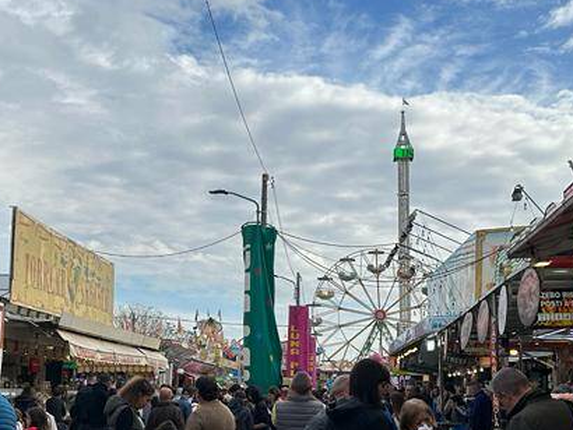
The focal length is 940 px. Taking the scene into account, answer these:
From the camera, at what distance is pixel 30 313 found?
65.6 feet

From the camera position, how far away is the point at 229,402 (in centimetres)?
1651

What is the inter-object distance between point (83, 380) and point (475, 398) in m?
13.2

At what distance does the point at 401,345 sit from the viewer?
100 ft

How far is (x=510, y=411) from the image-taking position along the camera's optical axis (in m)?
5.99

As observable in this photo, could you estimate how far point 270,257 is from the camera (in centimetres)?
2012

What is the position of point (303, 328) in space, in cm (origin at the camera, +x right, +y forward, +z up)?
(70, 4053, -491)

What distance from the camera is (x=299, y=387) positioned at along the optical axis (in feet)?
30.6

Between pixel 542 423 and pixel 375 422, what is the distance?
1.01 meters

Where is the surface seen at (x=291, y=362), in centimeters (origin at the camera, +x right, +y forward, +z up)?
(17, 4235, -665)

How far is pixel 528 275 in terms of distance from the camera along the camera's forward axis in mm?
9711

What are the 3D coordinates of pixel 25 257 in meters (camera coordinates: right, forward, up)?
(-5.93, 20.90, -0.98)

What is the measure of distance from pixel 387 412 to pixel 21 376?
19.7 meters

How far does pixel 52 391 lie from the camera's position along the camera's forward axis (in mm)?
22131

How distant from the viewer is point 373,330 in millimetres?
52474

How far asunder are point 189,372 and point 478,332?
23603 mm
